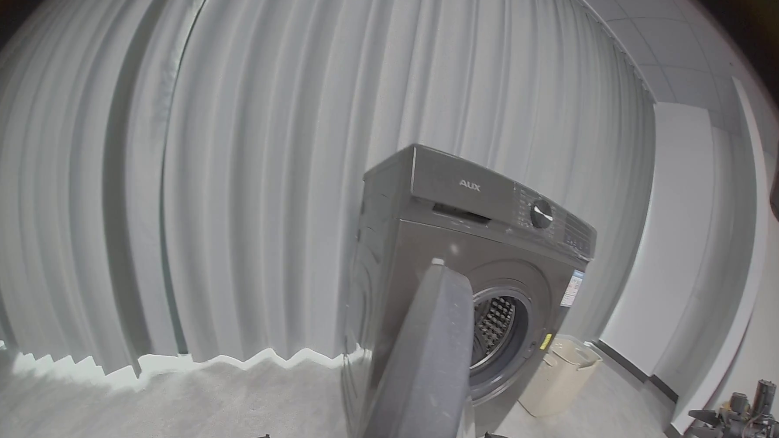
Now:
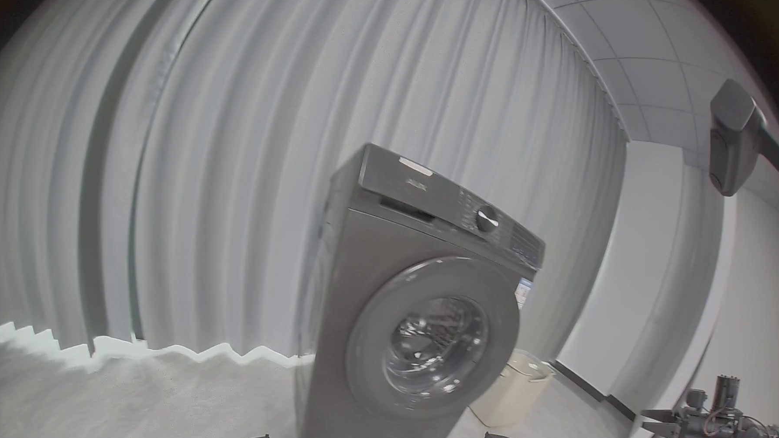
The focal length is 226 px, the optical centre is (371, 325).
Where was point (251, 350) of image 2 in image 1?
[295, 353]
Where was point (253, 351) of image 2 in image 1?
[298, 355]
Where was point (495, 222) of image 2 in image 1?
[549, 217]
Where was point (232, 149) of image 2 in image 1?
[254, 155]
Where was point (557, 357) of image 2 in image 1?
[601, 336]
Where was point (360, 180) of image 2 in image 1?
[411, 188]
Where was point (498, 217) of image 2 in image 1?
[551, 210]
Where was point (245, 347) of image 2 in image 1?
[290, 351]
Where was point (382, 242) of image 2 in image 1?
[436, 250]
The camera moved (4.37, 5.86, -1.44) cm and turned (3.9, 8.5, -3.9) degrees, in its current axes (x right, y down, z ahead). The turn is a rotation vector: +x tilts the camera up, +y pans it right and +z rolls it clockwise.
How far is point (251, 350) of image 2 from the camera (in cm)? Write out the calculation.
In image 1: (295, 353)
Lens distortion: too large to triangulate
Depth ≈ 100.7 cm
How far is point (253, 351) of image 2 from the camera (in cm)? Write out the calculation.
In image 1: (298, 355)
Lens distortion: too large to triangulate
Depth ≈ 101.4 cm
